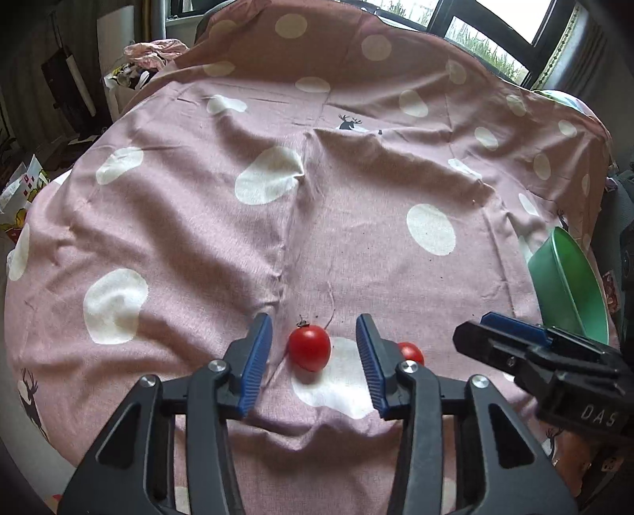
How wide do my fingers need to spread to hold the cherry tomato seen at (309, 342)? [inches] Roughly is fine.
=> 1 in
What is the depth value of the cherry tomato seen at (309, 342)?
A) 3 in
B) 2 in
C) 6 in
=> C)
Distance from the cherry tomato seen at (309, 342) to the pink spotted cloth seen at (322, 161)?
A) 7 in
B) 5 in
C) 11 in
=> A)
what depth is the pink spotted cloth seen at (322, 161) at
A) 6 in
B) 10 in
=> B)
